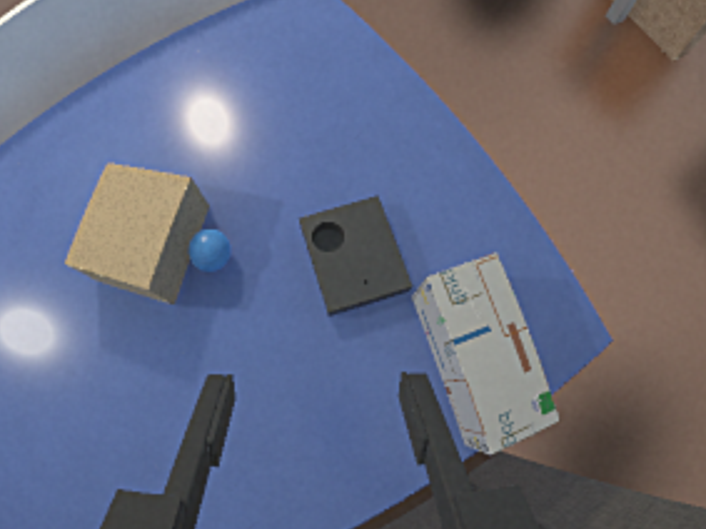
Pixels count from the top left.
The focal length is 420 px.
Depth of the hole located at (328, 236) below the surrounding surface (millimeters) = 20 millimetres
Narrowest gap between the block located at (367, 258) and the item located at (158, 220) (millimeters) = 107 millimetres
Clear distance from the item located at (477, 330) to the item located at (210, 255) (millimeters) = 189 millimetres
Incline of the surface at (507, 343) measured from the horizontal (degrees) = 0°
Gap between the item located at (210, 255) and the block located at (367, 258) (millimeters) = 75 millimetres
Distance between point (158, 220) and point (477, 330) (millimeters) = 308 millimetres
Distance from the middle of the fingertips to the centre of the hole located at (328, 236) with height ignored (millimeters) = 150 millimetres
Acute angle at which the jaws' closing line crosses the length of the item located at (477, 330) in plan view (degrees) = 72°
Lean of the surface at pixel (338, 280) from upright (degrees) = 90°
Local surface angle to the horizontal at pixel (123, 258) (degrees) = 0°
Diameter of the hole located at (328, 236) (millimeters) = 33 millimetres
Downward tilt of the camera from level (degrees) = 73°
